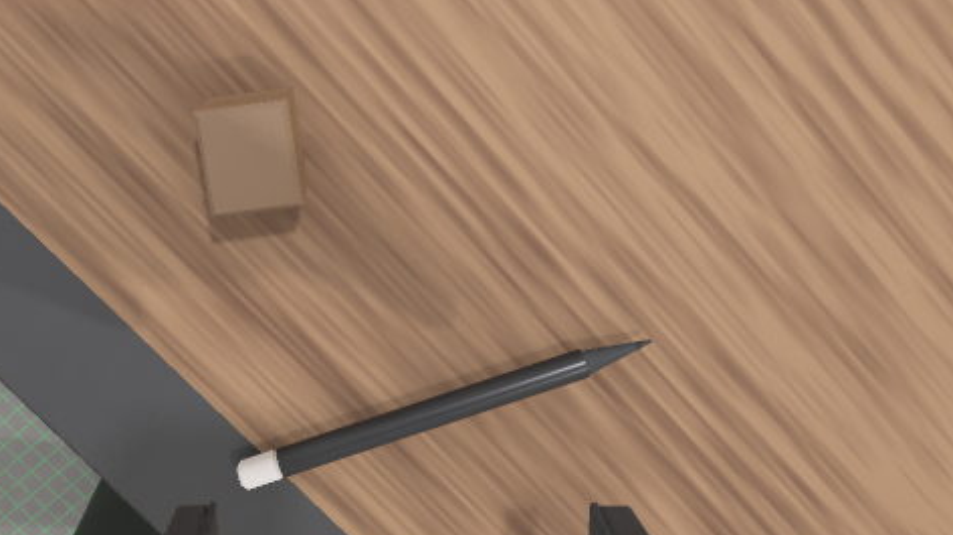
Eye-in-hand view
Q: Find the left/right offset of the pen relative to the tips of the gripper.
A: 1.0 centimetres right.
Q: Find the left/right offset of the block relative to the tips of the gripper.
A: 3.2 centimetres left.
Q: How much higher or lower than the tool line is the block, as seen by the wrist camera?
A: 6.5 centimetres up.
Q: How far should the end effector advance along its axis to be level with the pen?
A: 5.6 centimetres.
